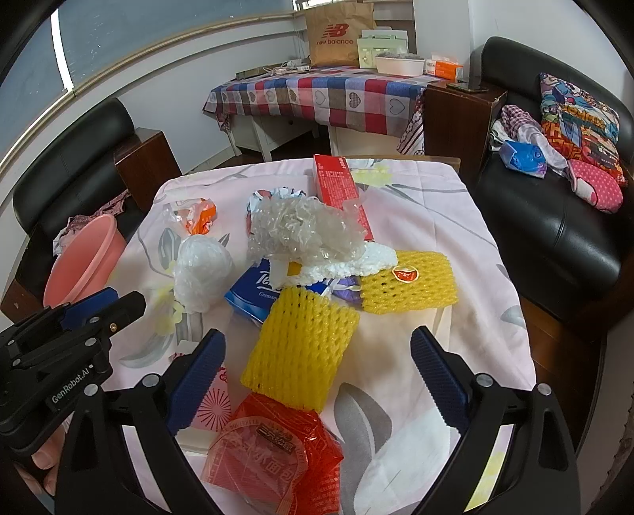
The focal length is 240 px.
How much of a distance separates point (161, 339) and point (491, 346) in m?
0.30

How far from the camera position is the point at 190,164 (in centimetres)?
135.7

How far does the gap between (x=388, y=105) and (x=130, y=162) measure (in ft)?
2.60

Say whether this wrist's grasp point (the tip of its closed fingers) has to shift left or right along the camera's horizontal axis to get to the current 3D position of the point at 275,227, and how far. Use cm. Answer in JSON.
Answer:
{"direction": "left", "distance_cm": 3.0}

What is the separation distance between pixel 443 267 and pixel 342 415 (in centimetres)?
13.5

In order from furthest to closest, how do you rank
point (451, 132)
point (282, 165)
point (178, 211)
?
point (451, 132) → point (282, 165) → point (178, 211)

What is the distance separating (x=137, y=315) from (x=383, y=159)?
1.093 feet

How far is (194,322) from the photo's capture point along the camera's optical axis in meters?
0.21

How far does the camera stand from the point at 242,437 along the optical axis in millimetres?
127

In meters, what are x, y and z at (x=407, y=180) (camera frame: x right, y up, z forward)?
(0.113, 0.103, 0.282)

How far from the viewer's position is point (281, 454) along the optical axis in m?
0.12

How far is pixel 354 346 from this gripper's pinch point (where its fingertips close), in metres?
0.06

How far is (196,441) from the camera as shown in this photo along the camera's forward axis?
0.14m

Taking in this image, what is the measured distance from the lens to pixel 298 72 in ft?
2.90

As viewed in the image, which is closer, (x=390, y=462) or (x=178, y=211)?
(x=390, y=462)

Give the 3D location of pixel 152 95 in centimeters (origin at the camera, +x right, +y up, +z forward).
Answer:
(-93.7, 94.1, 89.7)

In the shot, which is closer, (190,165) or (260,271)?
(260,271)

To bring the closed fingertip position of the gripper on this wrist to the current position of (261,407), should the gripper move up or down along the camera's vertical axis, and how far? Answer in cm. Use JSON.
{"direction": "down", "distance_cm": 6.2}

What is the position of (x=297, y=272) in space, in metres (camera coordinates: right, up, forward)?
(-0.015, -0.008, 0.174)

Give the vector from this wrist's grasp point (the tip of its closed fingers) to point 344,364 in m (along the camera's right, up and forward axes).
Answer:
(0.019, -0.039, 0.038)

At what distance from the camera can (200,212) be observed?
0.882 feet

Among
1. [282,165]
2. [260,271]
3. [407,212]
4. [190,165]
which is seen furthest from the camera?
[190,165]

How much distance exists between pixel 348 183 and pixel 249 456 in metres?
0.27

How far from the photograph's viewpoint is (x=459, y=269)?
19.3 centimetres

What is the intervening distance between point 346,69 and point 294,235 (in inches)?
40.97

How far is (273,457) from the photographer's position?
11.9cm

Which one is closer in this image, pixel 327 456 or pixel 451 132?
pixel 327 456
